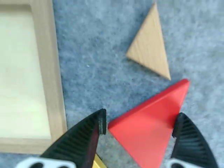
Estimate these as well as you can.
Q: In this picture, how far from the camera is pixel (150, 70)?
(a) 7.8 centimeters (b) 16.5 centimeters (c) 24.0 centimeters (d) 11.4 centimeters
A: (d) 11.4 centimeters
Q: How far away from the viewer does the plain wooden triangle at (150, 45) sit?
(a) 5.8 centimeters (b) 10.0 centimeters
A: (b) 10.0 centimeters
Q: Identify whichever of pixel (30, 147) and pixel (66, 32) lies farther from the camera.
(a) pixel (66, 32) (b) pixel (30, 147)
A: (b) pixel (30, 147)
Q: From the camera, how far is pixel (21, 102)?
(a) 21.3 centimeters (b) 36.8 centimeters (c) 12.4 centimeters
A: (c) 12.4 centimeters
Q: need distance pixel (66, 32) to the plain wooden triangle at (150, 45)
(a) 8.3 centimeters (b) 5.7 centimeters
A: (b) 5.7 centimeters
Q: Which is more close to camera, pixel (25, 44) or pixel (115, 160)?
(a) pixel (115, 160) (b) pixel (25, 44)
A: (b) pixel (25, 44)
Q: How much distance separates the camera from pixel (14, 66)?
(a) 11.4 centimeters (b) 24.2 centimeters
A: (a) 11.4 centimeters
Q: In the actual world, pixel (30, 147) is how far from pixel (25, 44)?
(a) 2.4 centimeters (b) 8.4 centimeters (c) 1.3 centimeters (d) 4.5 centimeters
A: (b) 8.4 centimeters
